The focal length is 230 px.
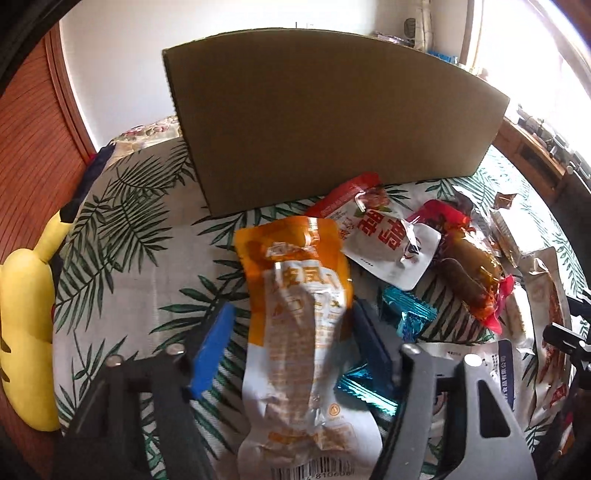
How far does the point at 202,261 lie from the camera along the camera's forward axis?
0.462 feet

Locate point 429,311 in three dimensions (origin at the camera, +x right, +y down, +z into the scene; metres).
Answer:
(0.075, 0.037, 0.106)

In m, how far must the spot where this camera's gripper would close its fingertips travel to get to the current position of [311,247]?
0.035

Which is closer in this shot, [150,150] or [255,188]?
[255,188]

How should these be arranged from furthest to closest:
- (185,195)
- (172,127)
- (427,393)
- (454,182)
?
1. (172,127)
2. (454,182)
3. (185,195)
4. (427,393)

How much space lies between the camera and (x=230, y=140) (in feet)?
0.370

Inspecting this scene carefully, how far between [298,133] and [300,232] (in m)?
0.059

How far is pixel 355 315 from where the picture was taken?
10.4cm

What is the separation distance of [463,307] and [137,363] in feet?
0.614

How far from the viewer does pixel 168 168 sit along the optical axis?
0.202 m

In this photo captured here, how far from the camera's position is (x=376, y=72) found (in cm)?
9.3

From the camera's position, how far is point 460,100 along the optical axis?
0.113m

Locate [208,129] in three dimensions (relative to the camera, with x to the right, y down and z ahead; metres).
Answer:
(-0.045, -0.061, 0.103)

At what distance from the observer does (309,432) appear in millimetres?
75

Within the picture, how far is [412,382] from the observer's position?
0.177ft

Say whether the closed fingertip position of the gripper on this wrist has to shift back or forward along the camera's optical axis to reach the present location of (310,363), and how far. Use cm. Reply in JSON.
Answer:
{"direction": "back", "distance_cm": 3.8}

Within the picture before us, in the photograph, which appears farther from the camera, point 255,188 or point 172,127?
point 172,127

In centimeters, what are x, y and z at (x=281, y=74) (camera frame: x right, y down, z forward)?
(-0.6, -8.2, 8.7)

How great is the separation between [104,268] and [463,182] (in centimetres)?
36.7

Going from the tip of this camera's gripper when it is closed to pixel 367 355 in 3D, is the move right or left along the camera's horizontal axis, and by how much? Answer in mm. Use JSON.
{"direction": "right", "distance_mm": 31}

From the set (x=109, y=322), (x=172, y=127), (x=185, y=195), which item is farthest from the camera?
(x=172, y=127)

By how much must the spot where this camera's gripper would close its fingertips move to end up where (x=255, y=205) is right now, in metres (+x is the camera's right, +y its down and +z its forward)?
(-0.027, -0.064, 0.033)

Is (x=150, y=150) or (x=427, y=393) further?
(x=150, y=150)

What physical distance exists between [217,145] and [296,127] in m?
0.045

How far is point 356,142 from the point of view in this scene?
137 mm

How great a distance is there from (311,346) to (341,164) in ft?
0.393

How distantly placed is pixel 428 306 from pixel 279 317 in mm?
82
